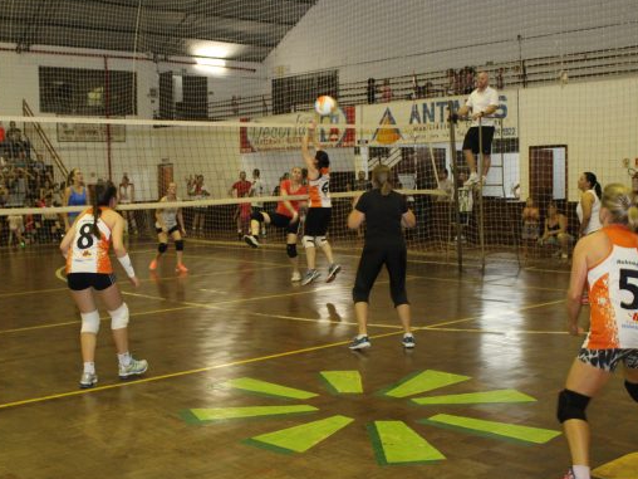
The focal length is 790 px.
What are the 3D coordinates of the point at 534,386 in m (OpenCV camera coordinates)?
(1.87, 1.28, 6.96)

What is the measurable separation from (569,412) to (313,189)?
9129 mm

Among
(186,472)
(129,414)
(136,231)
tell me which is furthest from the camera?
(136,231)

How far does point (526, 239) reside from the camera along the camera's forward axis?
1923 cm

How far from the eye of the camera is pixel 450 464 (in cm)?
507

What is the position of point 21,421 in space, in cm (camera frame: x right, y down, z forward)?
(-234, 144, 609)

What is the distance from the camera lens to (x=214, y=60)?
33.9m

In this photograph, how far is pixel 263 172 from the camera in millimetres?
29398

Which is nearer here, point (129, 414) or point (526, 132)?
point (129, 414)

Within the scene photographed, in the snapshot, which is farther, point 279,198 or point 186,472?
point 279,198

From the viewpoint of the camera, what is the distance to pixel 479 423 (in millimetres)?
5943

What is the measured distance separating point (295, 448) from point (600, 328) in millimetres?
2166

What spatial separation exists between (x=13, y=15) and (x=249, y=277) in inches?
708

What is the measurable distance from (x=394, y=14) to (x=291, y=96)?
611 cm

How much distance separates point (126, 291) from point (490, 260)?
26.7ft

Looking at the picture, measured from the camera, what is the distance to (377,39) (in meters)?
27.8

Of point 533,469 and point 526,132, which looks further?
point 526,132

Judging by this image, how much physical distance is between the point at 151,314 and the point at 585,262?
25.1 ft

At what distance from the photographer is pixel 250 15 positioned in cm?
3125

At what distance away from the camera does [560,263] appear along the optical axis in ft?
55.0

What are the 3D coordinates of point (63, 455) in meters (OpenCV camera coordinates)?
(-1.75, 1.48, 5.29)

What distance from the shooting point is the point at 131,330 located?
32.6ft

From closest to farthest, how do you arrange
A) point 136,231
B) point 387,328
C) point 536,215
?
point 387,328 < point 536,215 < point 136,231
